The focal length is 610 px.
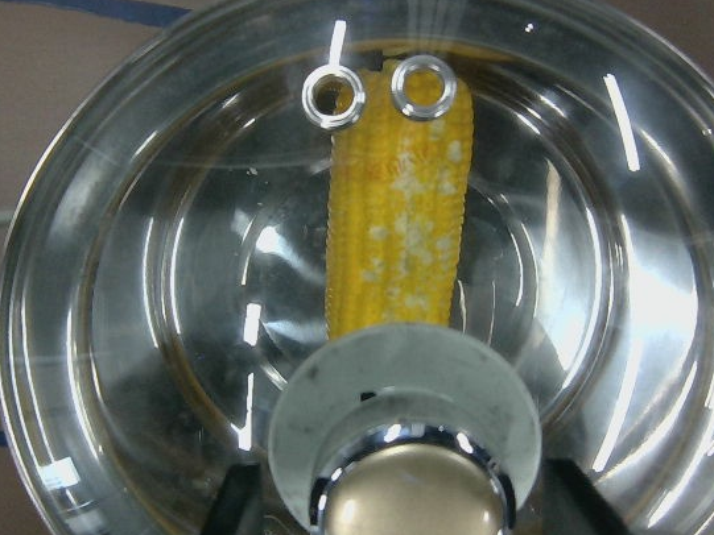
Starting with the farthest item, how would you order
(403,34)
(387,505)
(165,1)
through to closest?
(165,1) > (403,34) > (387,505)

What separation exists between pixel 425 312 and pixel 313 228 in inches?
2.99

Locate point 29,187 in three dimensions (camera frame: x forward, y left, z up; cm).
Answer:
(17.7, 9.5, 2.3)

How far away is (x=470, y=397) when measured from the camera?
0.149m

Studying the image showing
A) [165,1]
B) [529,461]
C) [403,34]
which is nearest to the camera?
[529,461]

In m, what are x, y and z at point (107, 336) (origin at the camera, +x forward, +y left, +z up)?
(0.227, 0.093, -0.026)

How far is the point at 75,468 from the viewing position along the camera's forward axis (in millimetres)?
213

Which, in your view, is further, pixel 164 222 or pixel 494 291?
pixel 494 291

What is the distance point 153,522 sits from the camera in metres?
0.233

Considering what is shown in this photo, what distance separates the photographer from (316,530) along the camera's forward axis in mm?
133

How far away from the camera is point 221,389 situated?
0.928 feet

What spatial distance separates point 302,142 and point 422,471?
0.160 metres

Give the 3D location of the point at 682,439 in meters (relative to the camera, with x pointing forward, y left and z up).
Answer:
(0.214, -0.114, -0.060)

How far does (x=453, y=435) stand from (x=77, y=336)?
0.465 ft

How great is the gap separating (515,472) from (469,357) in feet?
0.100

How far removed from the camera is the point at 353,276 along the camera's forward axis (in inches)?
8.95

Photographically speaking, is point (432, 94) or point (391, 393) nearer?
point (391, 393)

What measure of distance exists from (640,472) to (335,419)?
138 mm

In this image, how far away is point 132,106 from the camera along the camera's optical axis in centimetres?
18.0

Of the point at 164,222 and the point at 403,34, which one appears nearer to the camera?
the point at 403,34

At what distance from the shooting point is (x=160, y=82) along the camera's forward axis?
178 millimetres

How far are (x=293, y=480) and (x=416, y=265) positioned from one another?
0.093 meters

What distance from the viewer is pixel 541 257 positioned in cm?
27.4
